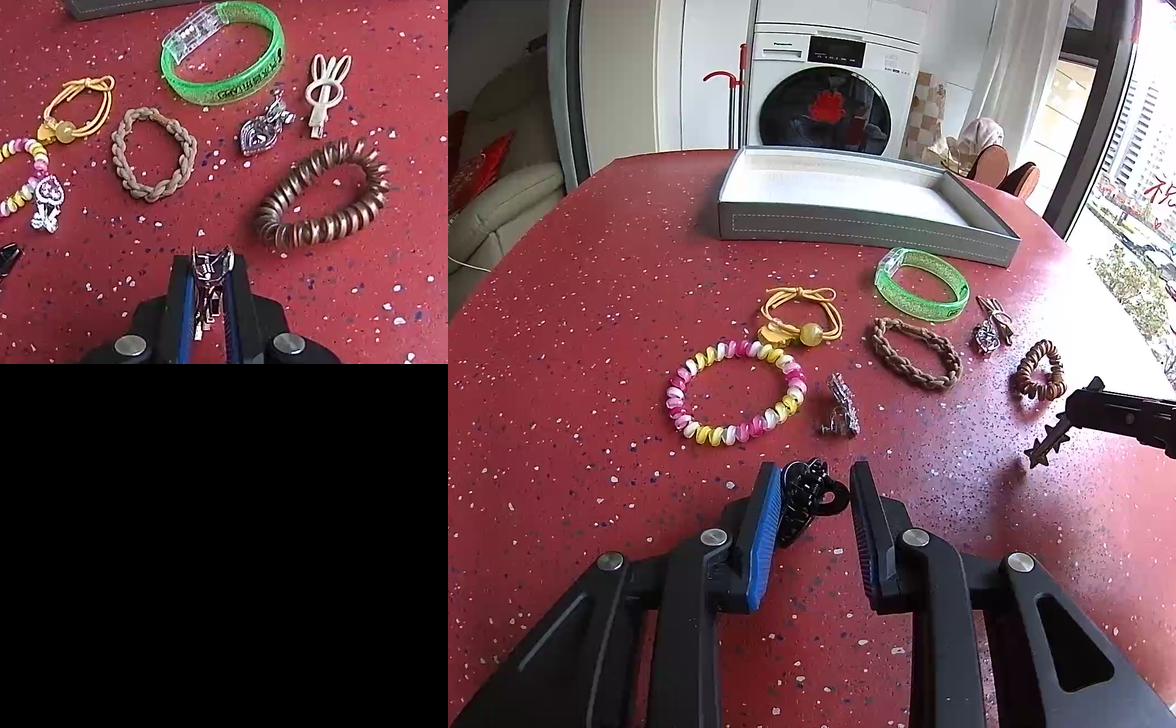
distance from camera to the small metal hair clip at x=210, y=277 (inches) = 4.8
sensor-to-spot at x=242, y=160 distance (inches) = 7.6
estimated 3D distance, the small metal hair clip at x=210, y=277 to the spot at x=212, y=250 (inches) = 2.1
